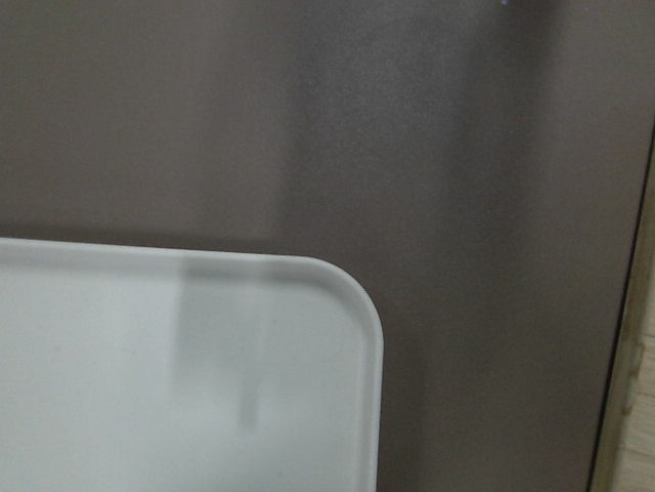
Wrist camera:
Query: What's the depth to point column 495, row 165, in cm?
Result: 20.7cm
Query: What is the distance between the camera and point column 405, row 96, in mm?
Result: 211mm
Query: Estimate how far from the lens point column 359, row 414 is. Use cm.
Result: 19.6cm
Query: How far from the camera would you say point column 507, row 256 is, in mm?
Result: 203mm
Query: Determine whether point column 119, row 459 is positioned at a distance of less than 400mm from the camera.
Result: Yep
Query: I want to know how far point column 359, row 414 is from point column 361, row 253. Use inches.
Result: 2.6in
